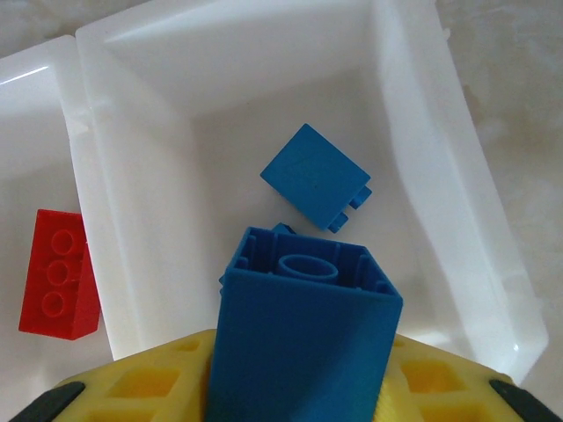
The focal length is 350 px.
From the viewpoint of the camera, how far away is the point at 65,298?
0.177m

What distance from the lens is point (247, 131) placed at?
192 mm

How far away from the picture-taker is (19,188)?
0.674ft

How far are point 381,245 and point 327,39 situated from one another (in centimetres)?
10.2

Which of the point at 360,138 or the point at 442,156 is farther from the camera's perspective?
the point at 360,138

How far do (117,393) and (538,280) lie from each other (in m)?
0.190

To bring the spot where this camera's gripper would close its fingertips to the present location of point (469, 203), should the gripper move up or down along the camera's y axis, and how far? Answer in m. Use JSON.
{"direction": "up", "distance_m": 0.039}

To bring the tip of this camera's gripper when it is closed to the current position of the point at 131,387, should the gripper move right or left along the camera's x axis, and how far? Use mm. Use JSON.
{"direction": "left", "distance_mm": 31}

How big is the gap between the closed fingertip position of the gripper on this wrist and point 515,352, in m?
0.069

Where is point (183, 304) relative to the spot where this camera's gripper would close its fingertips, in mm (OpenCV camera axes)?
(-39, 0, 43)

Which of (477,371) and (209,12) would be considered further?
(209,12)

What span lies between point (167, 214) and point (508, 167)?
168mm

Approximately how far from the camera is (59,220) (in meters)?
0.180

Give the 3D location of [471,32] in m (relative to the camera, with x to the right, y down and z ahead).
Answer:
(0.101, -0.097, 0.183)

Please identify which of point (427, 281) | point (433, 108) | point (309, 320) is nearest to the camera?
point (309, 320)

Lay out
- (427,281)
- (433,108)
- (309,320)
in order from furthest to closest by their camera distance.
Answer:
1. (427,281)
2. (433,108)
3. (309,320)

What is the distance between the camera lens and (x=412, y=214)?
0.583 feet

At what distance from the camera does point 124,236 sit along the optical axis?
115 millimetres

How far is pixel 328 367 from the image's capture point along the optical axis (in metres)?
0.064

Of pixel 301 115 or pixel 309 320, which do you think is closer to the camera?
pixel 309 320

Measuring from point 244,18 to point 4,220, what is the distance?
0.184 meters

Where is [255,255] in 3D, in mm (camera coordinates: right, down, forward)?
(-7, 10, 86)

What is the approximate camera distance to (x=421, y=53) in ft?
0.357

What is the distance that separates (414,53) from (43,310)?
0.206m

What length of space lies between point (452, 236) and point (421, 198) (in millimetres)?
24

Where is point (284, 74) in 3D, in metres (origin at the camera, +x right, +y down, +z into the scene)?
(0.001, -0.070, 0.173)

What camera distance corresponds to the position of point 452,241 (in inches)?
4.80
